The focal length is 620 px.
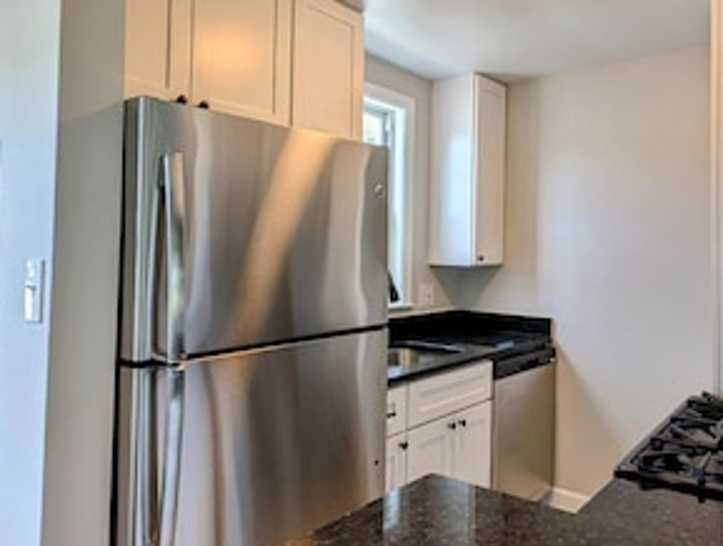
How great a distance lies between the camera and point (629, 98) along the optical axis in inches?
116

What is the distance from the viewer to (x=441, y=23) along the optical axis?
8.57 feet

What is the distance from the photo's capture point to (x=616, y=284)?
305 centimetres

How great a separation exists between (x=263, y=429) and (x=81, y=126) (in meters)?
0.82

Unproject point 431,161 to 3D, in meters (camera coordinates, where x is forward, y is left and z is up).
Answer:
(3.47, -0.43, 0.64)

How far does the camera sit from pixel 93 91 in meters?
1.39

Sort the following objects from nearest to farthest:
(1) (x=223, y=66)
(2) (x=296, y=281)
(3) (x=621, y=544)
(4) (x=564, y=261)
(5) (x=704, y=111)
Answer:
(3) (x=621, y=544) → (2) (x=296, y=281) → (1) (x=223, y=66) → (5) (x=704, y=111) → (4) (x=564, y=261)

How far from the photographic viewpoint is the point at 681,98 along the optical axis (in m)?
2.75

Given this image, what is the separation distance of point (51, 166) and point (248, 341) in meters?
0.57

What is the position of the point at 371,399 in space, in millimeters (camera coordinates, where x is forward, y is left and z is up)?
(1939, -55, -371)

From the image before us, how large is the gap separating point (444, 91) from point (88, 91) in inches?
92.6

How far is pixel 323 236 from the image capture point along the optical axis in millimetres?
1783

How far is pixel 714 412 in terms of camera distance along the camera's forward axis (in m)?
1.64

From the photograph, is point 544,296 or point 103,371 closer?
point 103,371

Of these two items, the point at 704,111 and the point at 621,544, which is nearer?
the point at 621,544

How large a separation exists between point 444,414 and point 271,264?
4.05 ft

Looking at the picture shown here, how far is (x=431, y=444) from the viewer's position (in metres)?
2.52

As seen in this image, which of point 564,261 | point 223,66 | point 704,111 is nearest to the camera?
point 223,66

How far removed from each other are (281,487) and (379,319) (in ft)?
1.78

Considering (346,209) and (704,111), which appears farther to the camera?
(704,111)

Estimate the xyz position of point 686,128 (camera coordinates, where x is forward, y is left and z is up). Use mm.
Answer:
(2740, -1589, 699)

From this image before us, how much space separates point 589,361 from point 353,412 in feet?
5.83

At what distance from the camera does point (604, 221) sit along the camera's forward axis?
3.09m
